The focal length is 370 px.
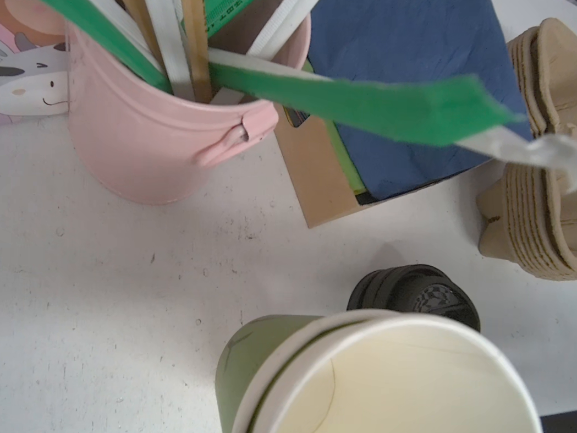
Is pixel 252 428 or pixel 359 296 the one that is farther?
pixel 359 296

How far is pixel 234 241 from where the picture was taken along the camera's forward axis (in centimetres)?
25.7

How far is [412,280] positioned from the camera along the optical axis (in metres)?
0.295

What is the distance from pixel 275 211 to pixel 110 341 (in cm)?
14.4

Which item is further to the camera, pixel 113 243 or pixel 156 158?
pixel 113 243

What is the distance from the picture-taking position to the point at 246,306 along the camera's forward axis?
0.822ft

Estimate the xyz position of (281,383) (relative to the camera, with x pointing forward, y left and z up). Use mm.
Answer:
(90, 2, -39)

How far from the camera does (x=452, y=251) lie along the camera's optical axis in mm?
376

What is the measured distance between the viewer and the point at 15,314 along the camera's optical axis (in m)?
0.177

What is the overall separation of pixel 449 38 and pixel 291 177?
0.419 ft

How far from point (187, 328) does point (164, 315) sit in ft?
0.055

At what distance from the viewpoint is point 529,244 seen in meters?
0.347

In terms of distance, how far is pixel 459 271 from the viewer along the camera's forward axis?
37.6 centimetres

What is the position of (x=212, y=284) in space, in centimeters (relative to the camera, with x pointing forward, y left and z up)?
(24.1, 5.1, -4.4)

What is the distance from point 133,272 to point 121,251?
14 millimetres

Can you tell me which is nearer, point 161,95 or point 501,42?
point 161,95

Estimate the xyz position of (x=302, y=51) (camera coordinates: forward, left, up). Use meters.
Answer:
(0.168, -0.005, 0.065)

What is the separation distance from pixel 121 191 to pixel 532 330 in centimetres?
42.4

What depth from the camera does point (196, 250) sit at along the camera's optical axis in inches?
9.46

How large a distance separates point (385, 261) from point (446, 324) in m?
0.218

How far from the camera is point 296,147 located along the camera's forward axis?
28.1cm

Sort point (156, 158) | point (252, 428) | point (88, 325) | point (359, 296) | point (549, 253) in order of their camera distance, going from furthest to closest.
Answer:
1. point (549, 253)
2. point (359, 296)
3. point (88, 325)
4. point (156, 158)
5. point (252, 428)

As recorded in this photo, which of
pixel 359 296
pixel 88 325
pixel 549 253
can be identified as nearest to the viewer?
pixel 88 325
